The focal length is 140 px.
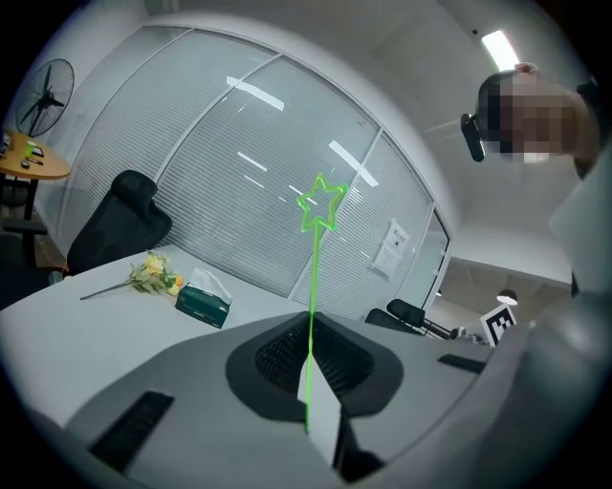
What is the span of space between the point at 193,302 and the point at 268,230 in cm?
56.9

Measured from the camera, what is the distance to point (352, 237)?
41.04 inches

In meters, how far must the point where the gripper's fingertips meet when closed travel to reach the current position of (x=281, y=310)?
0.692

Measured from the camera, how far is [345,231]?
101.4cm

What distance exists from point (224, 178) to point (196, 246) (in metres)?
0.424

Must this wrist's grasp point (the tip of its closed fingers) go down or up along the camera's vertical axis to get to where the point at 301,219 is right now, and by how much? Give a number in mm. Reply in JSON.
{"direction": "up", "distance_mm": 212}

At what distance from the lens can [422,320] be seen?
35.34 inches

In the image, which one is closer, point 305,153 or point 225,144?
point 225,144

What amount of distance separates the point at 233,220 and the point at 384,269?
4.123 feet

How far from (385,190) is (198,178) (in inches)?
53.67

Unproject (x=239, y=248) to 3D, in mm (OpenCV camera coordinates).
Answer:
(-393, 26, 798)

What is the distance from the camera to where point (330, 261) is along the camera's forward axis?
3.296 ft

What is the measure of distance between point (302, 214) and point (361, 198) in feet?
1.602

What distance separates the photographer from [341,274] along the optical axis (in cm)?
105.4

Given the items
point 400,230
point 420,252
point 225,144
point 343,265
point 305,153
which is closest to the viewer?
point 225,144

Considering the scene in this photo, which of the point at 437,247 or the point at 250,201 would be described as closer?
the point at 250,201

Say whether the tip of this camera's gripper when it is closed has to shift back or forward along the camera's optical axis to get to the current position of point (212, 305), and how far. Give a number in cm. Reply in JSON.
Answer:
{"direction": "forward", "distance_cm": 25.0}

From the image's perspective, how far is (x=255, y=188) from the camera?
0.782 metres

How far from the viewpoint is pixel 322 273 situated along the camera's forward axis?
0.997 metres

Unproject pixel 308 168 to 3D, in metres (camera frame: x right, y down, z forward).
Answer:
(0.008, -0.488, 0.868)

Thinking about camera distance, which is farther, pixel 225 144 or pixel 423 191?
pixel 423 191

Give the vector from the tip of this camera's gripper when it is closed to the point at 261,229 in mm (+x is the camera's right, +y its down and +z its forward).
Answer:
(-276, -140, 716)

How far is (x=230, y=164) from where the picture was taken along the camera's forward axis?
0.714m

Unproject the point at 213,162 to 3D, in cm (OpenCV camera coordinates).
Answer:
(-53.2, -46.7, 67.9)

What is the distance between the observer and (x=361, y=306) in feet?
3.878

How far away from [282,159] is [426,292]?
2399mm

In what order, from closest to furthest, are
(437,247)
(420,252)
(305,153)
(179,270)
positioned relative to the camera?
(179,270), (305,153), (420,252), (437,247)
